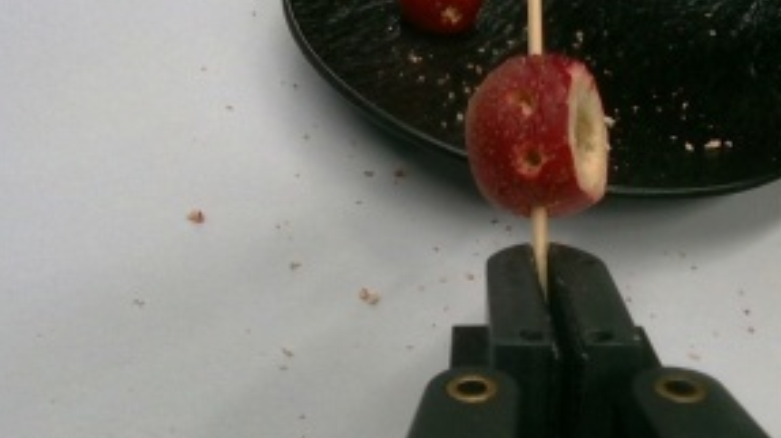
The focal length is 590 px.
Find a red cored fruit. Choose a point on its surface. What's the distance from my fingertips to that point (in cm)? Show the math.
Where the fingertips would meet: at (533, 295), depth ≈ 11.2 cm
Red cored fruit: at (537, 123), depth ≈ 8.7 cm
Forward = object depth - fingertip depth = 8.7 - 11.2 = -2.5 cm
Right of the fingertips ≈ -0.2 cm
Down from the fingertips ≈ -2.7 cm
Distance = √(forward² + right² + down²) = √((-2.5)² + (-0.2)² + (-2.7)²) = 3.7 cm
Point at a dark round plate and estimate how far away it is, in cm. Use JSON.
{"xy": [708, 47], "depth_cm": 23.1}
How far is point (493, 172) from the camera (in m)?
0.094
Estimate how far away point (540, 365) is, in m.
0.078
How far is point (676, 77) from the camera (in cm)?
21.7
